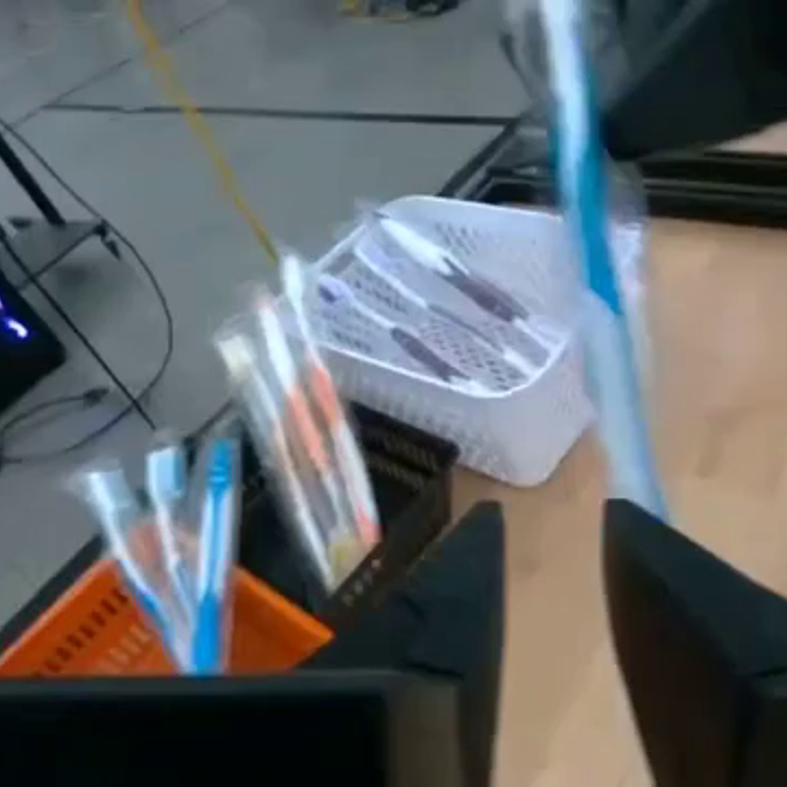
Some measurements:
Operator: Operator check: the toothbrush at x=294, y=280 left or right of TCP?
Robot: left
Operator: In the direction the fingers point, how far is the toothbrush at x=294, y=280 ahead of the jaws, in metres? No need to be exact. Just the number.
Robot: 0.30
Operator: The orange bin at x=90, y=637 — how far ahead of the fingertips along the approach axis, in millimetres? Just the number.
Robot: 195
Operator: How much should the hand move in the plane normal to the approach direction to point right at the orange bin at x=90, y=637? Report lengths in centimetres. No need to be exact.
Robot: left by 21 and down by 18
